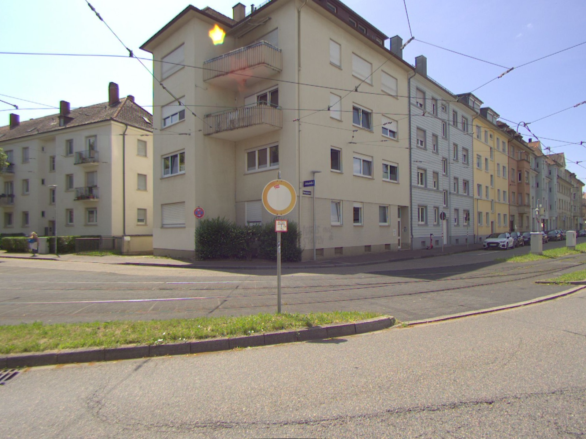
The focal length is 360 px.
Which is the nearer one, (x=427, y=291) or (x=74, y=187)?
(x=427, y=291)

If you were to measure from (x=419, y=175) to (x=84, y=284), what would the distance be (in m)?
26.6

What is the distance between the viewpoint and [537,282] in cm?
1045

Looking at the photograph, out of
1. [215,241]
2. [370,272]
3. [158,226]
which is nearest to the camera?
[370,272]

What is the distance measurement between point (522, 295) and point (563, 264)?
936cm

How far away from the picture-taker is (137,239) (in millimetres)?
26040

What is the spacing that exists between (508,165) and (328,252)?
136 feet

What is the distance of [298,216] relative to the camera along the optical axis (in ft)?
61.4

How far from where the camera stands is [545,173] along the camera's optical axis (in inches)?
2760

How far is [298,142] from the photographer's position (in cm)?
1881

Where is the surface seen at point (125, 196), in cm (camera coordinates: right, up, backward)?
(-1405, 185, -3012)

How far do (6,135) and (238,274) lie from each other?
115 feet

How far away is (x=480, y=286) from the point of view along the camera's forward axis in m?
9.86

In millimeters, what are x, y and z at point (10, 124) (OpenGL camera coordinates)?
(-31320, 10078, -39931)

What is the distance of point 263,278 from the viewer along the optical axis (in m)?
11.6

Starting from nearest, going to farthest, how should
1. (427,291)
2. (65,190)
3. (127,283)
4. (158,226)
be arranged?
(427,291)
(127,283)
(158,226)
(65,190)

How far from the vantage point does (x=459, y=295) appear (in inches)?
336

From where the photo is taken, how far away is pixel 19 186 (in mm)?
34055

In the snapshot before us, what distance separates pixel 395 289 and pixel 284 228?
9331mm

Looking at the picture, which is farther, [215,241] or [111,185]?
[111,185]

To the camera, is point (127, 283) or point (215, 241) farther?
point (215, 241)

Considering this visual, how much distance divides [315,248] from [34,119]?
35.7 meters

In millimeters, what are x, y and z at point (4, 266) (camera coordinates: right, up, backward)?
(-11795, -1873, -14697)
